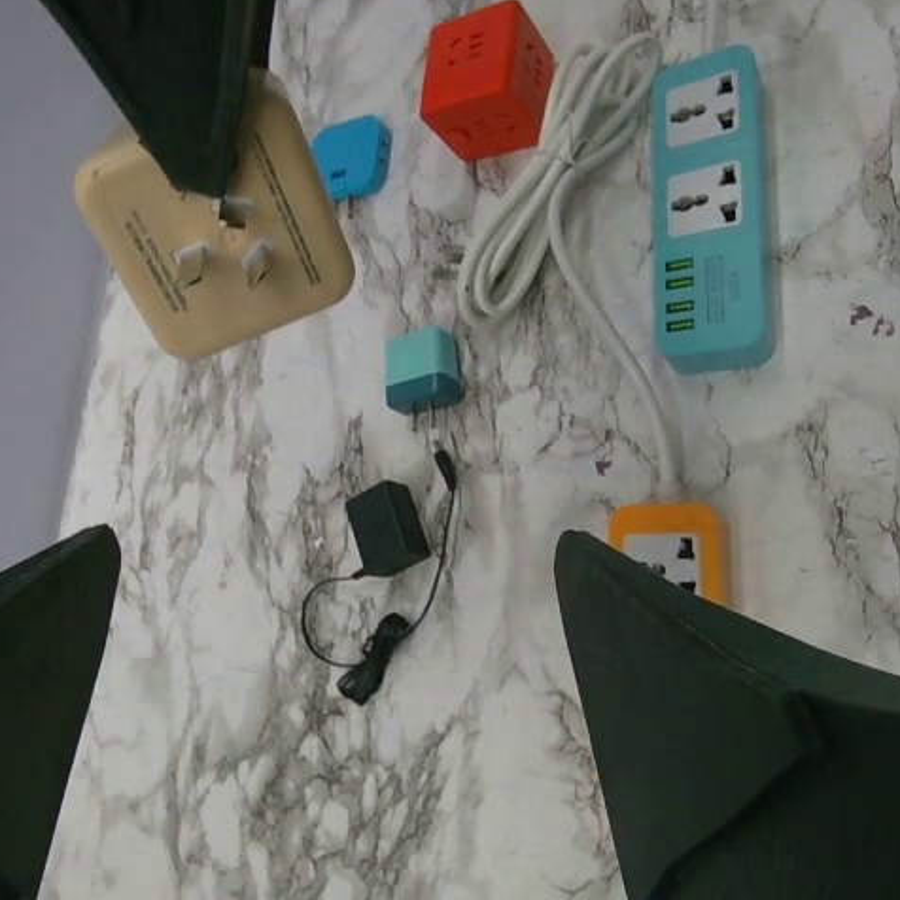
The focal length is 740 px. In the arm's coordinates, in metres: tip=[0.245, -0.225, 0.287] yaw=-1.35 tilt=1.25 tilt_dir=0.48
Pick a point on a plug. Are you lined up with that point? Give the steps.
Plug: at (352, 152)
Spot straight below the gripper: (696, 622)
Gap right in the image ≈ -0.184 m
Gap up in the image ≈ 0.333 m
Image right, in the arm's axes = (cos(yaw), sin(yaw)) = (cos(-1.35), sin(-1.35)) = (0.219, -0.976)
Image up, in the arm's axes = (-sin(yaw), cos(yaw)) = (0.976, 0.219)
Move = gap right × image right + gap up × image up = -0.184 × (0.219, -0.976) + 0.333 × (0.976, 0.219) = (0.285, 0.253) m
Goal = tip + move = (0.245, -0.225) + (0.285, 0.253) = (0.530, 0.028) m
Distance to move = √(0.285² + 0.253²) = 0.381 m
Lined up (within 0.02 m)? 0.381 ≥ 0.02, so no
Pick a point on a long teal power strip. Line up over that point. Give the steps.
Long teal power strip: at (713, 305)
Spot straight below the gripper: (696, 622)
Gap right in the image ≈ 0.034 m
Gap up in the image ≈ 0.143 m
Image right, in the arm's axes = (cos(yaw), sin(yaw)) = (cos(-1.35), sin(-1.35)) = (0.219, -0.976)
Image up, in the arm's axes = (-sin(yaw), cos(yaw)) = (0.976, 0.219)
Move = gap right × image right + gap up × image up = 0.034 × (0.219, -0.976) + 0.143 × (0.976, 0.219) = (0.147, -0.002) m
Goal = tip + move = (0.245, -0.225) + (0.147, -0.002) = (0.392, -0.227) m
Distance to move = √(0.147² + (-0.002)²) = 0.147 m
Lined up before moving (within 0.02 m)? 0.147 ≥ 0.02, so no
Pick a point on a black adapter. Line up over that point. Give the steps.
Black adapter: at (386, 522)
Spot straight below the gripper: (696, 622)
Gap right in the image ≈ -0.160 m
Gap up in the image ≈ 0.063 m
Image right, in the arm's axes = (cos(yaw), sin(yaw)) = (cos(-1.35), sin(-1.35)) = (0.219, -0.976)
Image up, in the arm's axes = (-sin(yaw), cos(yaw)) = (0.976, 0.219)
Move = gap right × image right + gap up × image up = -0.160 × (0.219, -0.976) + 0.063 × (0.976, 0.219) = (0.026, 0.170) m
Goal = tip + move = (0.245, -0.225) + (0.026, 0.170) = (0.271, -0.055) m
Distance to move = √(0.026² + 0.170²) = 0.172 m
Lined up before moving (within 0.02 m)? 0.172 ≥ 0.02, so no
